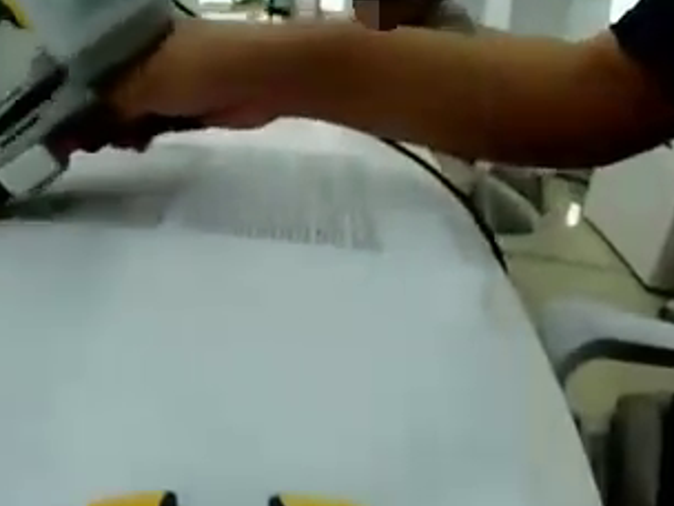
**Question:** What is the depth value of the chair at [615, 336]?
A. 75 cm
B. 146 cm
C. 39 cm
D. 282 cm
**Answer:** C

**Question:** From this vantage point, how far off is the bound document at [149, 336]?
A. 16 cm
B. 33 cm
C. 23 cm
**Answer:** A

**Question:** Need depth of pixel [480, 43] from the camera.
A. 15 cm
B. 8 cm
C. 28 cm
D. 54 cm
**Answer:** C

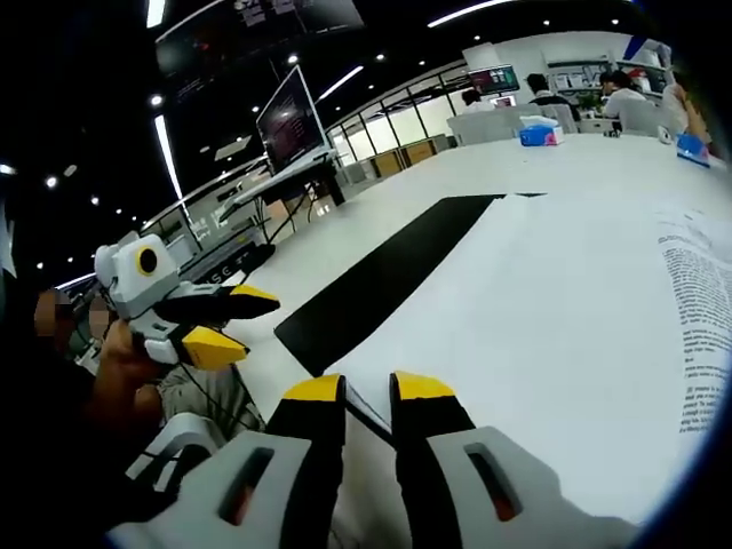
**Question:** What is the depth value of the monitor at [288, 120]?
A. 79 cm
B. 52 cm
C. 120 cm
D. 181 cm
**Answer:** B

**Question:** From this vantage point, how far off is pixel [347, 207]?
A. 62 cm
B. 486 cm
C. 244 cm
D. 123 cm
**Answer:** A

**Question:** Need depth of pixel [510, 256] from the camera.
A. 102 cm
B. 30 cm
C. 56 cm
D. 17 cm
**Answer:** D

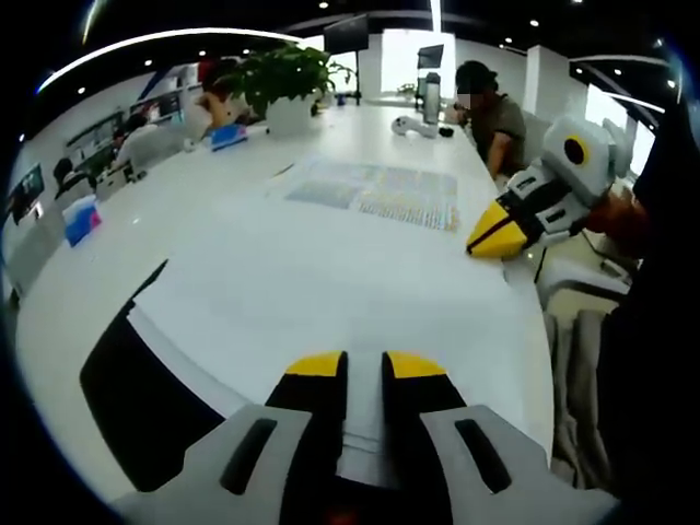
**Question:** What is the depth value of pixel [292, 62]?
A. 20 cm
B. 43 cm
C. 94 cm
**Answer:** B

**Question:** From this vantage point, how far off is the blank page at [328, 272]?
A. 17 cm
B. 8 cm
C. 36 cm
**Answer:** A

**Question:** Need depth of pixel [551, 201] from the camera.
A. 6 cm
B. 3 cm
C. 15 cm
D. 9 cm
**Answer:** C

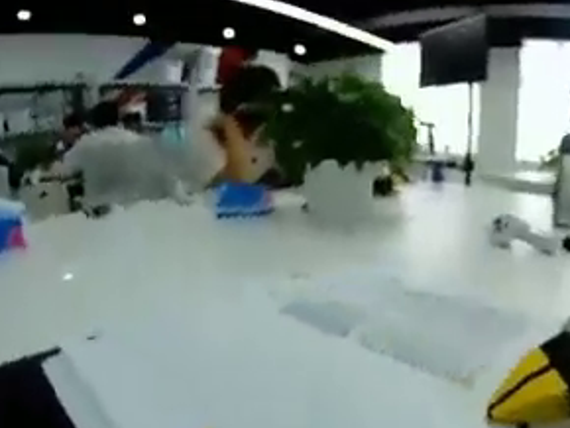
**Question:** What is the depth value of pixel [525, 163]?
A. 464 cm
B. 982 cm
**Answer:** A

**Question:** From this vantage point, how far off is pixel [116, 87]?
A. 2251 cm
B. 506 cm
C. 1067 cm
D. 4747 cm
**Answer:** B

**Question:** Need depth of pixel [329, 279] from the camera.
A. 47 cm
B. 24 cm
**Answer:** A

